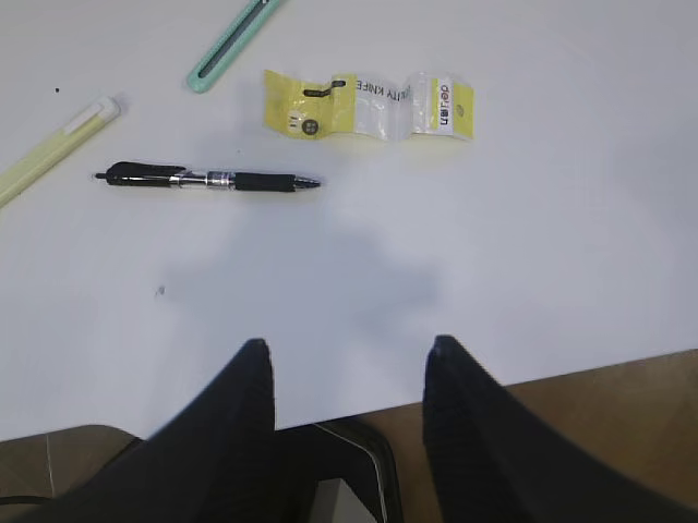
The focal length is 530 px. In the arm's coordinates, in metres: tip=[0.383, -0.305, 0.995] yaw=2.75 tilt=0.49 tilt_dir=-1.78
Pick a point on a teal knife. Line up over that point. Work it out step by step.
Teal knife: at (253, 16)
Going straight down, the gripper lands at: (373, 298)
Error right in the picture ≈ -0.077 m
Error up in the picture ≈ 0.187 m
Picture right, in the arm's axes = (cos(yaw), sin(yaw)) = (cos(2.75), sin(2.75)) = (-0.924, 0.382)
Picture up, in the arm's axes = (-sin(yaw), cos(yaw)) = (-0.382, -0.924)
Move = error right * picture right + error up * picture up = -0.077 * (-0.924, 0.382) + 0.187 * (-0.382, -0.924) = (0.000, -0.202) m
New position = tip + move = (0.383, -0.305) + (0.000, -0.202) = (0.383, -0.507) m
Length of the move = sqrt(0.000^2 + (-0.202)^2) = 0.202 m
Lined up already (within 0.02 m)? 0.202 >= 0.02, so no
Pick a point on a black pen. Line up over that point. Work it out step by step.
Black pen: at (124, 173)
Going straight down, the gripper lands at: (373, 298)
Error right in the picture ≈ -0.158 m
Error up in the picture ≈ 0.081 m
Picture right, in the arm's axes = (cos(yaw), sin(yaw)) = (cos(2.75), sin(2.75)) = (-0.924, 0.382)
Picture up, in the arm's axes = (-sin(yaw), cos(yaw)) = (-0.382, -0.924)
Move = error right * picture right + error up * picture up = -0.158 * (-0.924, 0.382) + 0.081 * (-0.382, -0.924) = (0.115, -0.135) m
New position = tip + move = (0.383, -0.305) + (0.115, -0.135) = (0.498, -0.440) m
Length of the move = sqrt(0.115^2 + (-0.135)^2) = 0.177 m
Lined up already (within 0.02 m)? 0.177 >= 0.02, so no
